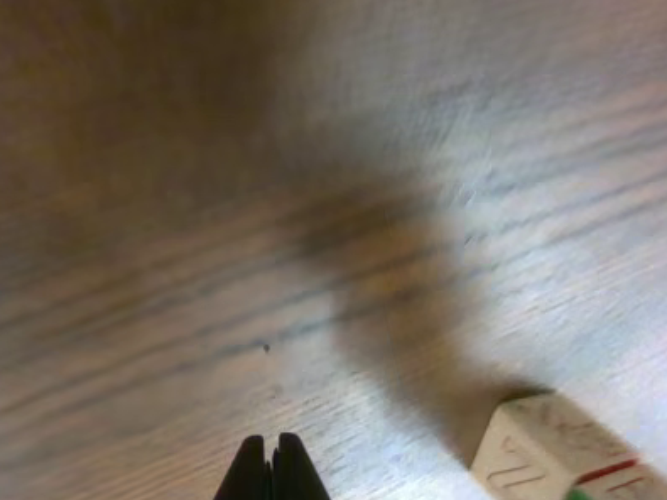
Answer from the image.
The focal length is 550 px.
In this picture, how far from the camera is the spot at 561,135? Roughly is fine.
5 in.
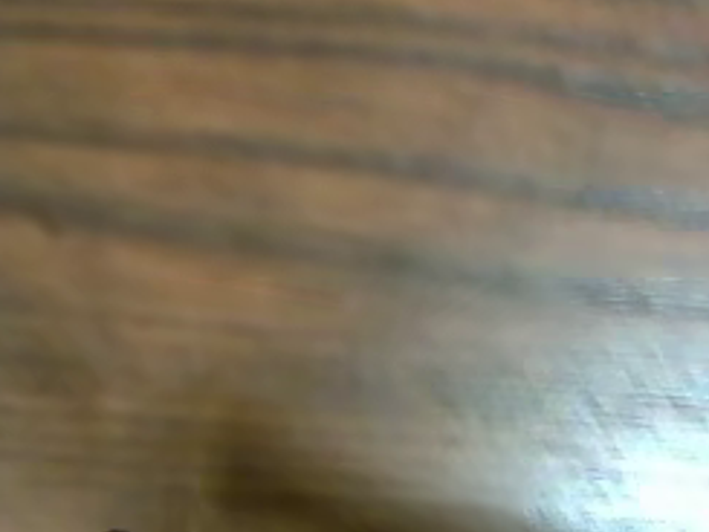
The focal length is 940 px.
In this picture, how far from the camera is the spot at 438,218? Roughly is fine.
4 in.
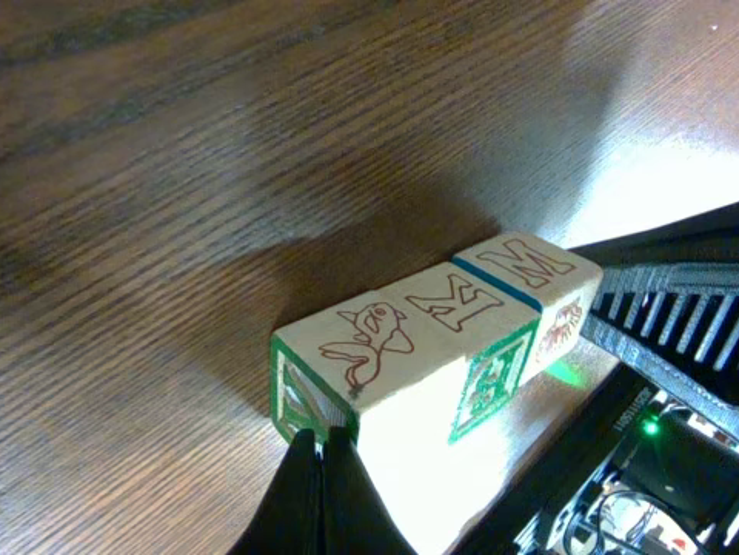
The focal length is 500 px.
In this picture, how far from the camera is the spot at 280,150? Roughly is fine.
4 in.
